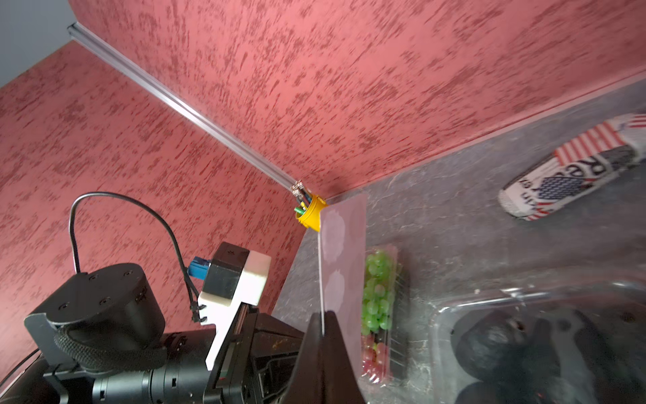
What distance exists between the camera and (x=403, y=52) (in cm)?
40.2

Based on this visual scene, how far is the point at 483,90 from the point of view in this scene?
404mm

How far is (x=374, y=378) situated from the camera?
309mm

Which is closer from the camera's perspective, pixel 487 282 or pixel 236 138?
pixel 487 282

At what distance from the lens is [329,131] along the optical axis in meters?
0.635

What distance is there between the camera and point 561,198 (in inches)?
11.03

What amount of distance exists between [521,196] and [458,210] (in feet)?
0.373

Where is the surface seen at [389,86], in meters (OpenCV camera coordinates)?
(0.143, -0.212, 0.461)

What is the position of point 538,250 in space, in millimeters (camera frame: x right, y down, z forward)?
(282, 64, 291)

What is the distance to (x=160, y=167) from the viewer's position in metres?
0.745

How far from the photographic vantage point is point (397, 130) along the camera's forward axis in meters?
0.545

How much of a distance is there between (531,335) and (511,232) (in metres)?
0.163

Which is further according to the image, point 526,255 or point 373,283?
point 373,283

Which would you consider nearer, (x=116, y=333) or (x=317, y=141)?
(x=116, y=333)

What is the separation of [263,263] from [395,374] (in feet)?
0.916

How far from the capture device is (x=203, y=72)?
2.084 ft

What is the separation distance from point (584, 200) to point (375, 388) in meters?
0.381

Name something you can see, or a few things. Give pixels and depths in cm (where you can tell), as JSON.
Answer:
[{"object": "flag-patterned roll", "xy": [566, 175], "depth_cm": 27.4}, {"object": "white sticker sheet", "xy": [343, 261]}]
